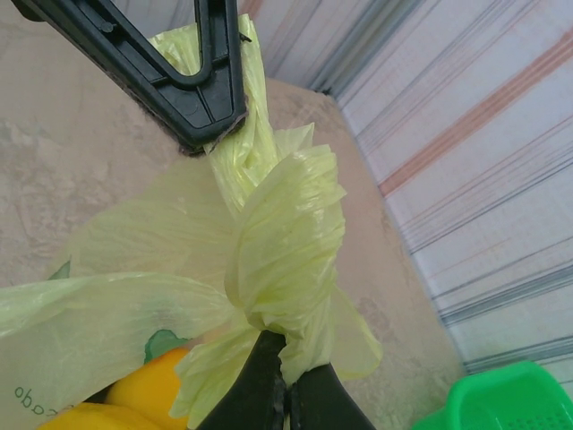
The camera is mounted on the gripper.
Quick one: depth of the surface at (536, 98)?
0.508 m
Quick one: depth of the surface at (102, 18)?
0.075 m
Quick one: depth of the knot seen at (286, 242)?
0.089 m
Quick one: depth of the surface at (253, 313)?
0.094 m
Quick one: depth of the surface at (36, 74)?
0.408 m
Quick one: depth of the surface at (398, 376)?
0.460 m
